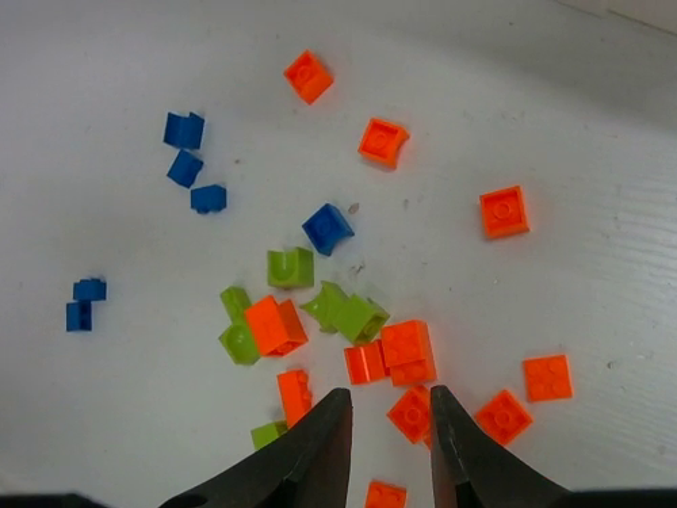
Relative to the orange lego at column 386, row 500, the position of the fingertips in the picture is higher.
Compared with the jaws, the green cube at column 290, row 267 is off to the left.
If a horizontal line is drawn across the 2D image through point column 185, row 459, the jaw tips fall above it.
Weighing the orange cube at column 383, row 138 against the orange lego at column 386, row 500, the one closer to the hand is the orange lego.
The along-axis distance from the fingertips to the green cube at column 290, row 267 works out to 3.5 inches.
